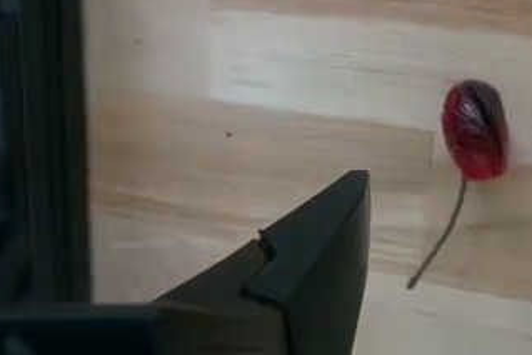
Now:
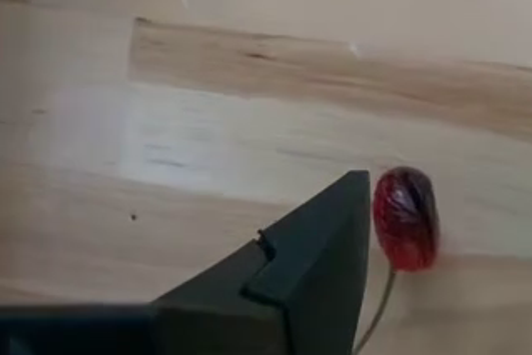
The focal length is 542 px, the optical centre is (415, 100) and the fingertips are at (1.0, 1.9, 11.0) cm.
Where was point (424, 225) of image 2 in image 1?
[492, 138]
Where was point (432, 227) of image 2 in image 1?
[501, 139]
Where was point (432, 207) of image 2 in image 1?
[502, 119]
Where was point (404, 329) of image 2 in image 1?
[479, 235]
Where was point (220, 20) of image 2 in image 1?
out of view
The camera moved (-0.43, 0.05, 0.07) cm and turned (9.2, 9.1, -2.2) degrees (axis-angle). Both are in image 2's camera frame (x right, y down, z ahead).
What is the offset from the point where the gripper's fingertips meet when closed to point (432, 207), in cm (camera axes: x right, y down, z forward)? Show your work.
Match in image 1: (502, 119)
Lens distortion: small
Without the rotation = (502, 119) rotated by (-9.2, -9.1, 2.2) degrees = (413, 208)
Parallax in x = 413 − 432 = -19 px
Pixels from centre = 413 − 415 = -2 px
Depth = (focal length × move right − pixels from centre × move ahead) / parallax = (542 × (-0.43) − (-2) × 0.07) / (-19) = (-233.06 − (-0.14)) / (-19) = -232.92 / (-19) = 12.3 cm
Right of the camera = (x − centre x) × depth / focal length = (432 − 415) × 12.3 / 542 = 0.4 cm
Down from the camera = (y − centre y) × depth / focal length = (207 − 100) × 12.3 / 542 = 2.4 cm
Offset = (right, down, depth) − fingertips = (0.4, 2.4, 12.3) − (1.0, 1.9, 11.0) = (-0.6, 0.5, 1.3) cm
Is that point where the fingertips would close? maybe
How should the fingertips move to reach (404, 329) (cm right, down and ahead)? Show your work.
Match in image 1: (479, 235)
Lens distortion: small, but the shift is too small to rely on once the turn is undone
Depth ≈ 14.1 cm
Right of the camera = (x − centre x) × depth / focal length = (404 − 415) × 14.1 / 542 = -0.3 cm
Down from the camera = (y − centre y) × depth / focal length = (329 − 100) × 14.1 / 542 = 6.0 cm
Offset = (right, down, depth) − fingertips = (-0.3, 6.0, 14.1) − (1.0, 1.9, 11.0) = (-1.3, 4.1, 3.1) cm
Is that point where the fingertips would close? no
